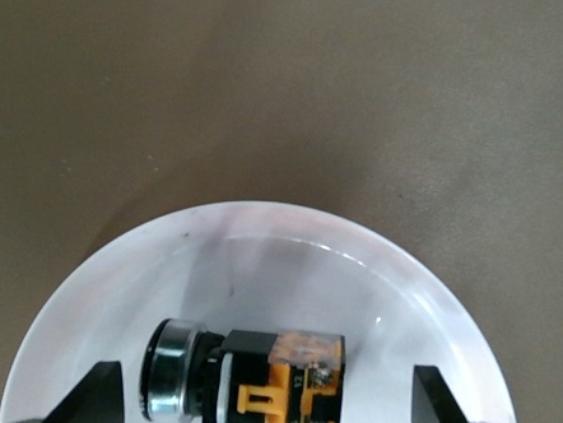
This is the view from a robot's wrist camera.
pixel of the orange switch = (265, 389)
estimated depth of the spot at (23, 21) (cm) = 20.3
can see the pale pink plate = Yes
